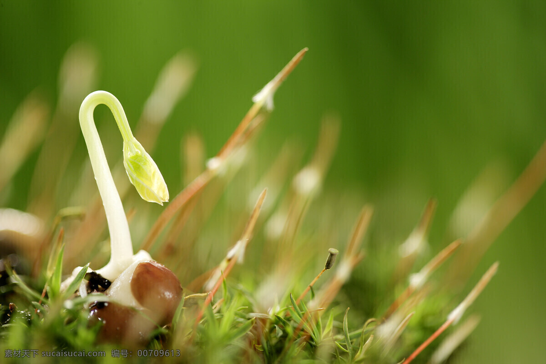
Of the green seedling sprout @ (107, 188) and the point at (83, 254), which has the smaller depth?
green seedling sprout @ (107, 188)
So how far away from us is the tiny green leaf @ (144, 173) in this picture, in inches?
4.0
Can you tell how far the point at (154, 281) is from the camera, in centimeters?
9.6
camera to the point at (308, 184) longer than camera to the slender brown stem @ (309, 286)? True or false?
True
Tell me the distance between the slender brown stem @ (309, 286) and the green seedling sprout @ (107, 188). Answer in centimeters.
3.1
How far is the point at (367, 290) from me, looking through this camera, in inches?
6.1
